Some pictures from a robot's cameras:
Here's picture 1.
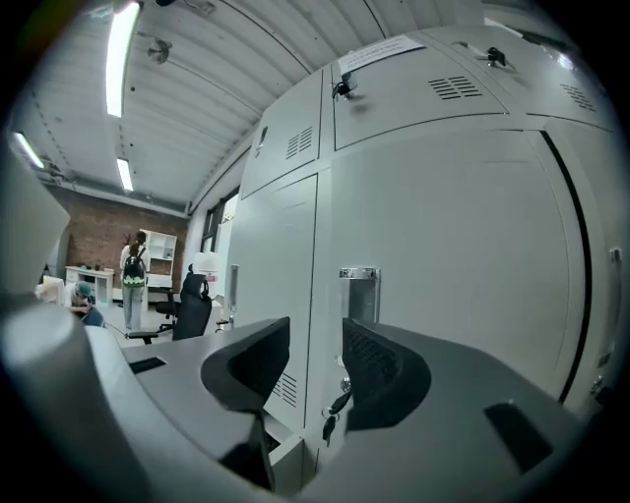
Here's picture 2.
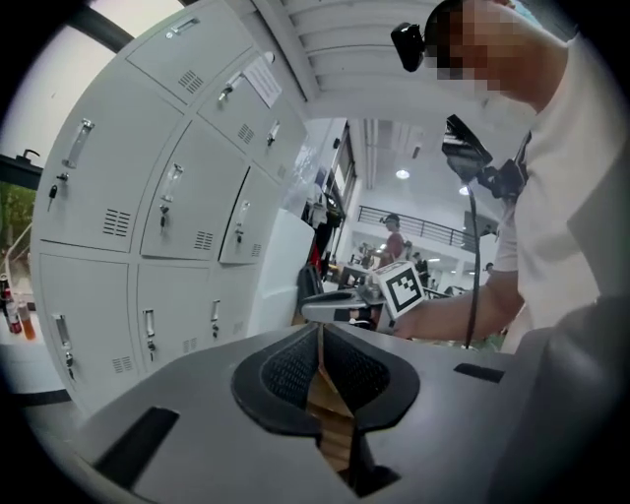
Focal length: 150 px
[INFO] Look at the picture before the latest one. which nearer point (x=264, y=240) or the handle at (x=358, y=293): The handle at (x=358, y=293)
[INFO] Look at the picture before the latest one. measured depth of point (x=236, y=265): 320mm
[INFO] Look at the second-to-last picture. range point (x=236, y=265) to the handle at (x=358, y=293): 285mm
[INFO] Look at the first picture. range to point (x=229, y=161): 1791mm
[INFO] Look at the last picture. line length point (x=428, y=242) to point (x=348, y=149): 4728mm
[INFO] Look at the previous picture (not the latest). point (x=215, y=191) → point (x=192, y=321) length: 2551mm
